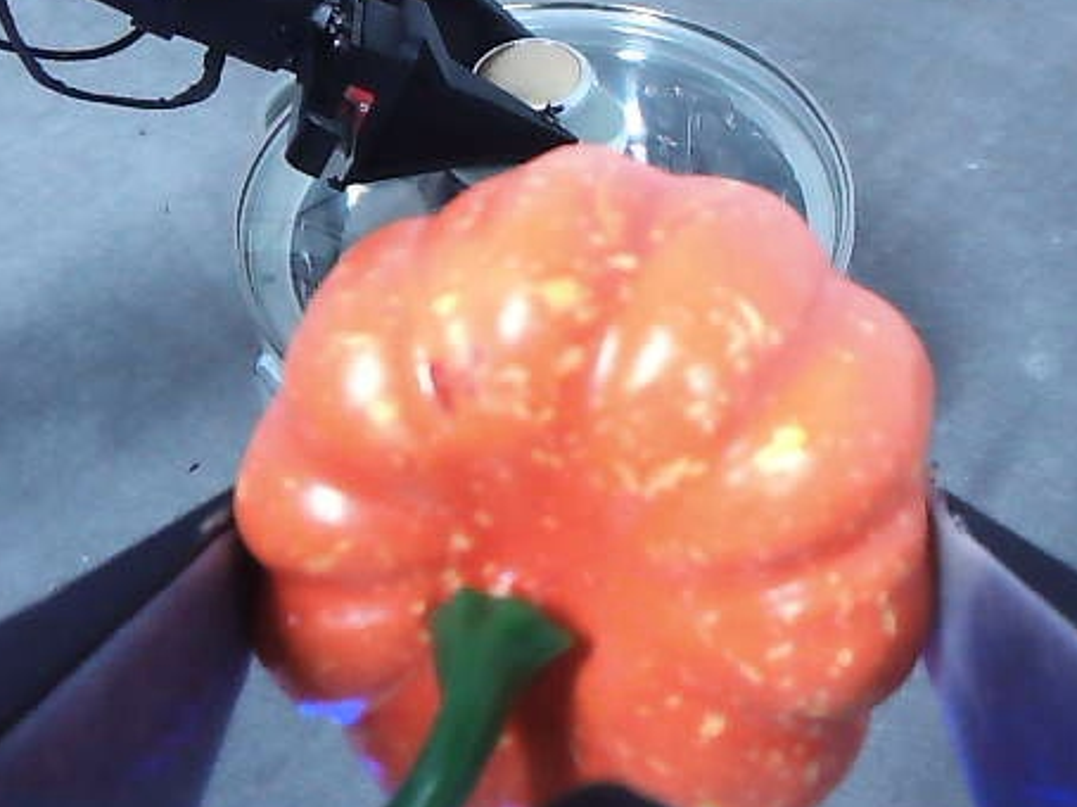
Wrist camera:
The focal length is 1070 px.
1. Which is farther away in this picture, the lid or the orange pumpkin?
the lid
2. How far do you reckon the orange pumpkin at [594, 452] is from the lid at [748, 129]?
39 centimeters
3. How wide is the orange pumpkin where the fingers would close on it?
7 centimeters
